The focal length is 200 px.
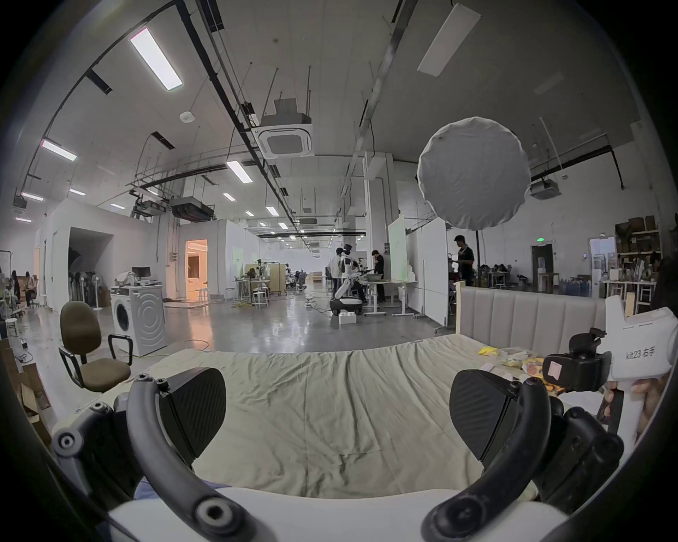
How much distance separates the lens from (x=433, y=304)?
3208mm

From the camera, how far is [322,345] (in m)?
2.63

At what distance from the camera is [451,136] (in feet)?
3.04

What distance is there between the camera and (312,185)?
25.606ft

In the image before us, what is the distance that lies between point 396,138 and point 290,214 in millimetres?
4880

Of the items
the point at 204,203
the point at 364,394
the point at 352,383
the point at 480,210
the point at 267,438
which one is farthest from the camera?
the point at 204,203

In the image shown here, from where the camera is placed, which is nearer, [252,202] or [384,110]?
[384,110]

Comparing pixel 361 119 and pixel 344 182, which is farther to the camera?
pixel 344 182

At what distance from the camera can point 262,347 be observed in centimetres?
250.1

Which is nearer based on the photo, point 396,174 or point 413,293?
point 413,293

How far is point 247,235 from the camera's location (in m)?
7.67

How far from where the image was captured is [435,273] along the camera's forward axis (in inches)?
121.39

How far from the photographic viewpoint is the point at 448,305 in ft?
8.92

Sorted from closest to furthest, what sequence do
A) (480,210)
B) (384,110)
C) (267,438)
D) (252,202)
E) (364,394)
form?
(267,438) → (364,394) → (480,210) → (384,110) → (252,202)

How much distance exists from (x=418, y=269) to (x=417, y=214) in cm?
397.2

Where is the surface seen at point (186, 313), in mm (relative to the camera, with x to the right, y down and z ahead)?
(-3935, 1085, 4150)

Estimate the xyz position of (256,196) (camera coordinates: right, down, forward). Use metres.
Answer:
(-3.280, -3.006, 7.228)

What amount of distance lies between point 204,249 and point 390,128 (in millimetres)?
7454

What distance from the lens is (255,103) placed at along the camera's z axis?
11.733 ft

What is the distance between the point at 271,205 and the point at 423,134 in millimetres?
6035

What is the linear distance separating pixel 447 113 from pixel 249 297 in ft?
26.36

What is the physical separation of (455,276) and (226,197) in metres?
8.29

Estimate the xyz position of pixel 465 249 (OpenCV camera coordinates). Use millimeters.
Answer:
(2717, -480, 3794)
